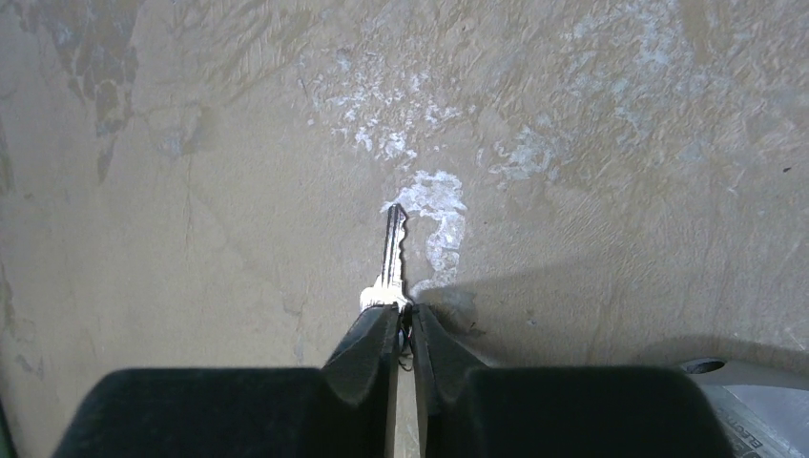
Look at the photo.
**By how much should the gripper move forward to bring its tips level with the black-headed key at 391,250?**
0.8 inches.

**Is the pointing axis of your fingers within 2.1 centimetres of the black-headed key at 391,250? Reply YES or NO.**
YES.

